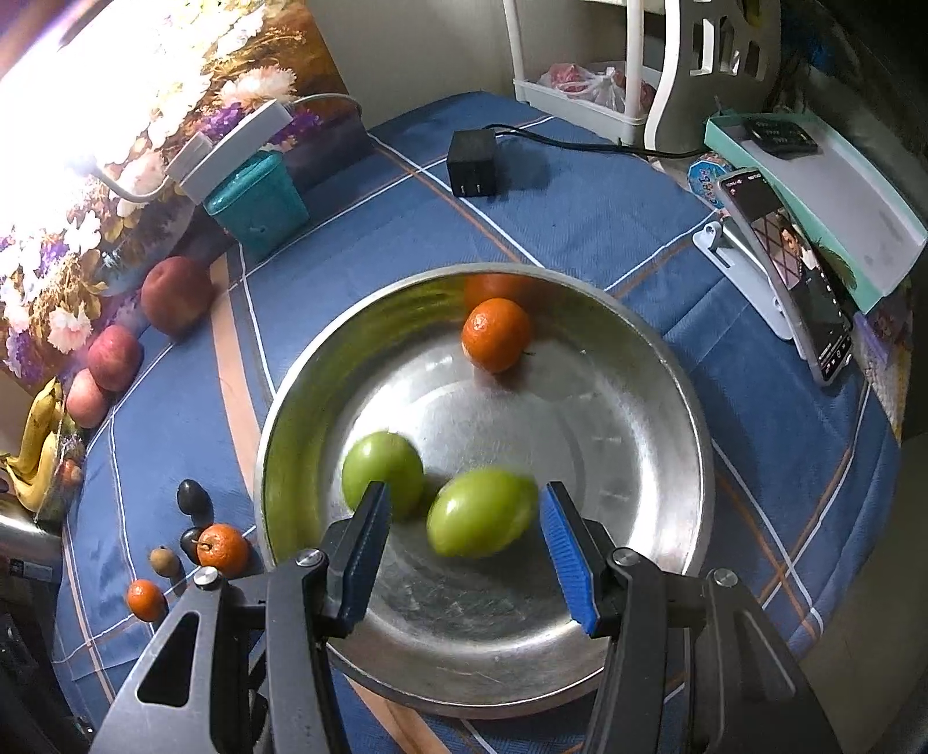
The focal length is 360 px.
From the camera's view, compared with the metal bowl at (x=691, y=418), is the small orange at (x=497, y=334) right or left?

left

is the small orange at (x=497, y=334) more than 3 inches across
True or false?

false

